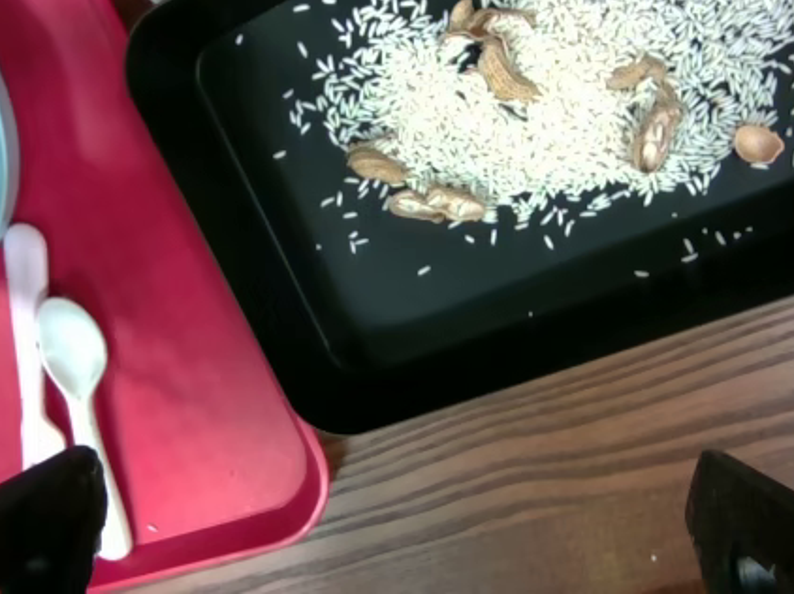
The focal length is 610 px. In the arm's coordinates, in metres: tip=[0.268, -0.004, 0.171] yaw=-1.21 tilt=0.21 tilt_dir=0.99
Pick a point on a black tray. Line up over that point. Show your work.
Black tray: at (390, 343)
Spot straight below the gripper: (447, 229)
Offset right in the image: about -0.025 m
Offset up in the image: about -0.056 m
Image right, in the arm's axes = (cos(yaw), sin(yaw)) = (cos(-1.21), sin(-1.21)) = (0.353, -0.936)
Image up, in the arm's axes = (-sin(yaw), cos(yaw)) = (0.936, 0.353)
Move = offset right * image right + offset up * image up = -0.025 * (0.353, -0.936) + (-0.056) * (0.936, 0.353) = (-0.061, 0.004) m
Target = tip + move = (0.268, -0.004) + (-0.061, 0.004) = (0.207, 0.000) m
Distance to move = sqrt((-0.061)^2 + 0.004^2) = 0.061 m
Lined up already (within 0.02 m)? 0.061 >= 0.02, so no
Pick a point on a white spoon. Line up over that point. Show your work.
White spoon: at (72, 346)
Spot straight below the gripper: (447, 229)
Offset right in the image: about -0.184 m
Offset up in the image: about -0.064 m
Image right, in the arm's axes = (cos(yaw), sin(yaw)) = (cos(-1.21), sin(-1.21)) = (0.353, -0.936)
Image up, in the arm's axes = (-sin(yaw), cos(yaw)) = (0.936, 0.353)
Move = offset right * image right + offset up * image up = -0.184 * (0.353, -0.936) + (-0.064) * (0.936, 0.353) = (-0.125, 0.150) m
Target = tip + move = (0.268, -0.004) + (-0.125, 0.150) = (0.143, 0.146) m
Distance to move = sqrt((-0.125)^2 + 0.150^2) = 0.195 m
Lined up already (within 0.02 m)? 0.195 >= 0.02, so no
